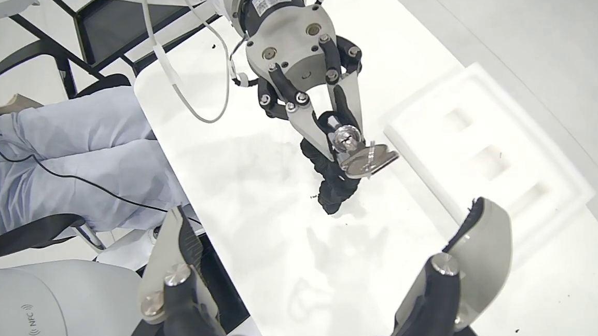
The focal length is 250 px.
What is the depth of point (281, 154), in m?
0.49
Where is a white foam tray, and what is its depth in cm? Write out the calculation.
Position in the image: (466, 138)
Edges: (426, 91), (551, 236)
Size in the image = sqrt((551 - 426)^2 + (236 - 91)^2) = 191 px
True size ≈ 31.7 cm
Distance from the camera = focal length * true size / size in the image = 250 * 31.7 / 191 = 41.5 cm
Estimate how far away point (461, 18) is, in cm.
117.7
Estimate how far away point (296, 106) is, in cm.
18.9
